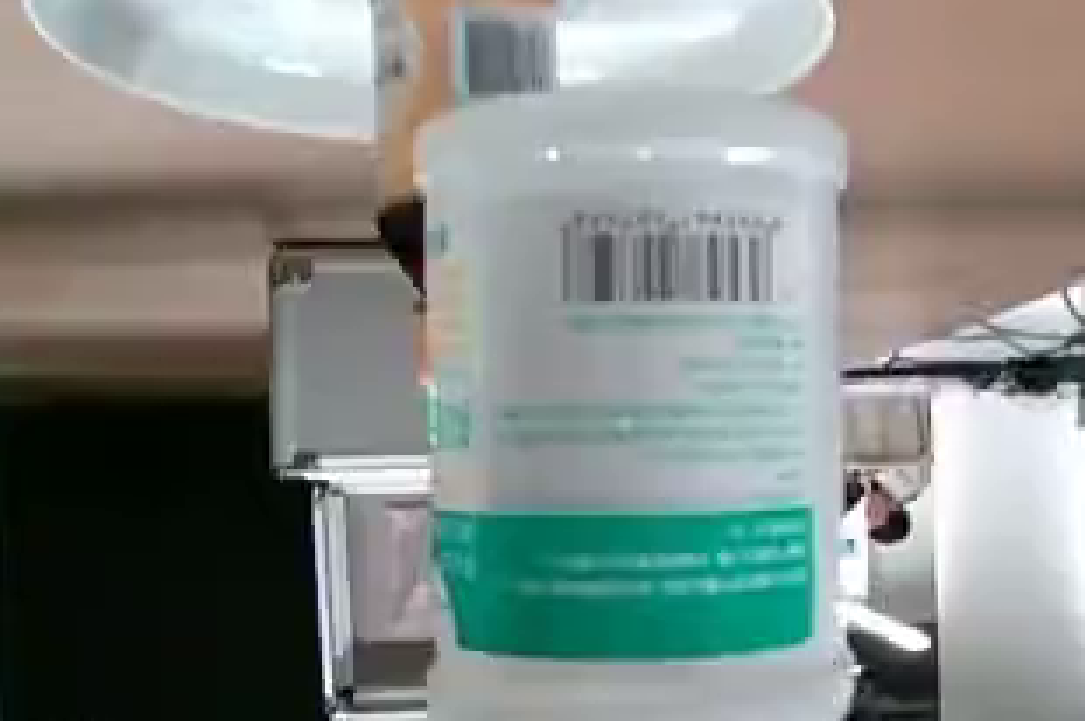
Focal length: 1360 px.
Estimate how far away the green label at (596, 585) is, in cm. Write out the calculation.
Actual size: about 3.6 cm
Edge pixels: (446, 587), (814, 583)
Size in the image = sqrt((814 - 446)^2 + (587 - 583)^2) = 368 px
Distance from the camera = focal length * actual size / size in the image = 1360 * 3.6 / 368 = 13.3 cm
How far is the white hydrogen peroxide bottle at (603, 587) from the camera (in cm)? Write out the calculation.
Actual size: about 3.8 cm
Edge pixels: (445, 589), (834, 586)
Size in the image = sqrt((834 - 445)^2 + (589 - 586)^2) = 389 px
Distance from the camera = focal length * actual size / size in the image = 1360 * 3.8 / 389 = 13.3 cm
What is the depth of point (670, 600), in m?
0.125
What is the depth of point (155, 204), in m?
0.594
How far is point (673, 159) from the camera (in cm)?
12.4
